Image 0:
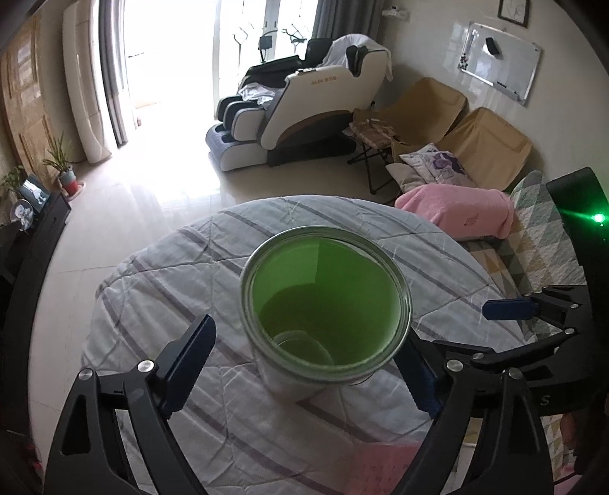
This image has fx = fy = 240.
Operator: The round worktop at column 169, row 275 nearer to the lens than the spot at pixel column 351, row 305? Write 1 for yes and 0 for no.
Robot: 0
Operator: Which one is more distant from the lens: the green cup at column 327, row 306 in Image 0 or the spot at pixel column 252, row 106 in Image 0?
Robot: That would be the spot at pixel column 252, row 106 in Image 0.
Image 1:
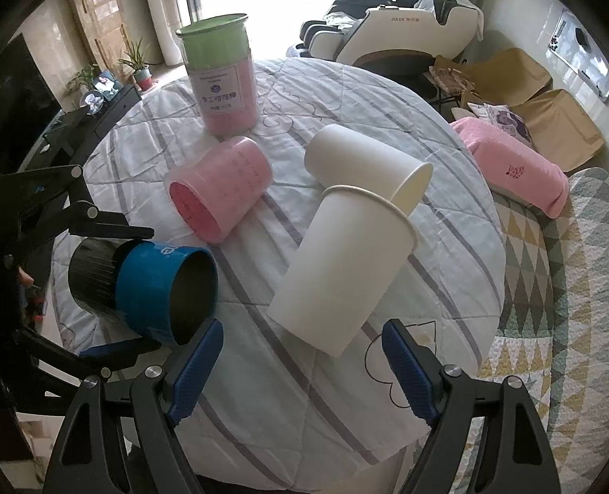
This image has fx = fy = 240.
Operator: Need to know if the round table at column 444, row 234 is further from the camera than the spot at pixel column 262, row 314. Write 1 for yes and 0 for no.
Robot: 1
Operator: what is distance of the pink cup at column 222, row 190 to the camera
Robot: Estimated at 15.2 cm.
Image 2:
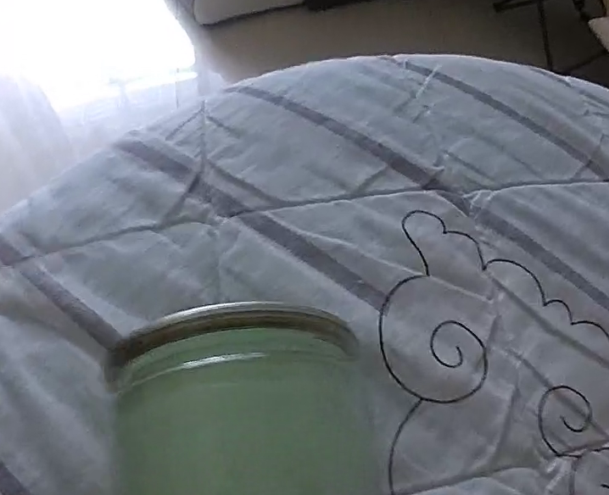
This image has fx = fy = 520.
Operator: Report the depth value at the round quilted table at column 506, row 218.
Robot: 19.8 cm, roughly.
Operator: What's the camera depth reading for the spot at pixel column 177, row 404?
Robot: Looks like 9.6 cm.
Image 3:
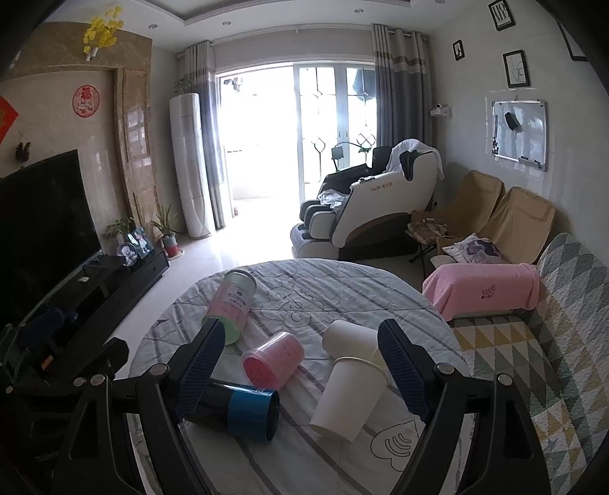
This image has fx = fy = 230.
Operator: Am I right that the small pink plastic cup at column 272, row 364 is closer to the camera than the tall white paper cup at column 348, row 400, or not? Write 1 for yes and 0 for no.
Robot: 0
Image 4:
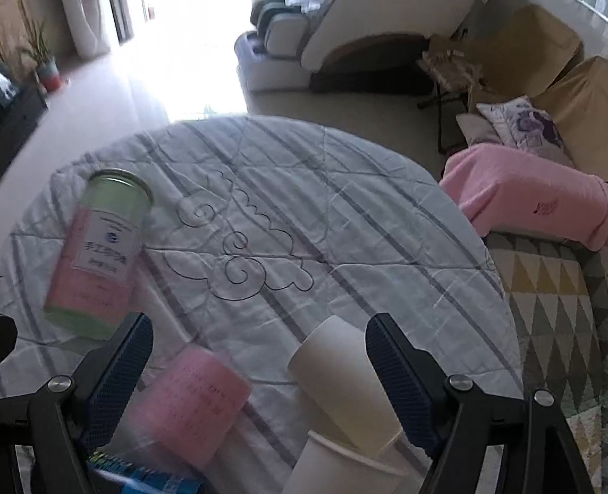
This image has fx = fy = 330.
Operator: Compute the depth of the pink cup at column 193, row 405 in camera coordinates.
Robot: Approximately 16.6 cm.
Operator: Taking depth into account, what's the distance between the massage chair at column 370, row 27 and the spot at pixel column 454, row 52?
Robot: About 50.2 cm, straight-line.
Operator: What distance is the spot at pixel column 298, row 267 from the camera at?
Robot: 28.4 cm.
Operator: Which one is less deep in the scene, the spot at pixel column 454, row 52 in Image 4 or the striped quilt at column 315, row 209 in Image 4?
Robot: The striped quilt at column 315, row 209 in Image 4 is in front.
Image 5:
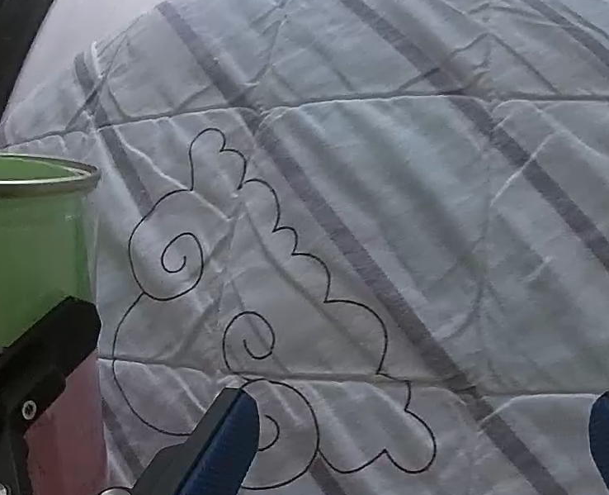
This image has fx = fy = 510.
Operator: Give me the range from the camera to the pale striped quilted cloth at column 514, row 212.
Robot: Roughly 16.4 cm from the viewpoint.
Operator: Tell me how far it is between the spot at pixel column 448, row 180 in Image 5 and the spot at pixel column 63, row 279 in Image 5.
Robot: My estimate is 13.1 cm.
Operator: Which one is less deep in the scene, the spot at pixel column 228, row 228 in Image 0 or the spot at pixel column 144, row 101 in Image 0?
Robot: The spot at pixel column 228, row 228 in Image 0 sits closer.
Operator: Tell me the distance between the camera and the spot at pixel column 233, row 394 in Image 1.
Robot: It's about 14.2 cm away.
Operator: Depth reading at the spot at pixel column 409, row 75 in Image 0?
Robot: About 150.4 cm from the camera.
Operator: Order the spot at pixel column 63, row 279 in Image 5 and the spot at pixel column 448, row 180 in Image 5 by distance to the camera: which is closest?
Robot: The spot at pixel column 63, row 279 in Image 5 is in front.
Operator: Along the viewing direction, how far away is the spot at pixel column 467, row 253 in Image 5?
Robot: Roughly 16.6 cm from the viewpoint.
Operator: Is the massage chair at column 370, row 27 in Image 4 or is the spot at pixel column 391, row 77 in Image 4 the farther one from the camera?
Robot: Looks like the spot at pixel column 391, row 77 in Image 4.
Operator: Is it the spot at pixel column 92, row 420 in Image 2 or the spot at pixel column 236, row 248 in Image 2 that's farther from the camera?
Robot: The spot at pixel column 236, row 248 in Image 2 sits farther back.
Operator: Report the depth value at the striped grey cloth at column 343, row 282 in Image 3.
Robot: Around 48.8 cm.
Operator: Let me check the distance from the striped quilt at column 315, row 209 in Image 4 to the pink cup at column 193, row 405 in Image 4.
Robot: ~21.0 cm
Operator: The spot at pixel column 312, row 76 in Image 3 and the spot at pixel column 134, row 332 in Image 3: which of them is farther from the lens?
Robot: The spot at pixel column 312, row 76 in Image 3 is the farther one.
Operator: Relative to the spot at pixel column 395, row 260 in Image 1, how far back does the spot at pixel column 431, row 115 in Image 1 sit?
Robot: My estimate is 14.5 cm.
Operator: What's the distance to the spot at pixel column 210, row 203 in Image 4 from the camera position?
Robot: About 30.7 cm.
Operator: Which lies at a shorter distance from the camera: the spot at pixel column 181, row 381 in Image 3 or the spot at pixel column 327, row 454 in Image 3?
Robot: Pretty sure it's the spot at pixel column 181, row 381 in Image 3.
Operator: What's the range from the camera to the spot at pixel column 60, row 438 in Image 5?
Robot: I'd say 13.4 cm.
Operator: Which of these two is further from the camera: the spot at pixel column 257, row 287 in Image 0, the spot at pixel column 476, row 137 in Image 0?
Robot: The spot at pixel column 476, row 137 in Image 0, by depth.
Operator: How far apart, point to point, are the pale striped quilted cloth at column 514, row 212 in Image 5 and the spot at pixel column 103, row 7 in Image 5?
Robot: Just about 165.7 cm.
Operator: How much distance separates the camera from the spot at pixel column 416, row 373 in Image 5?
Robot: Approximately 16.2 cm.
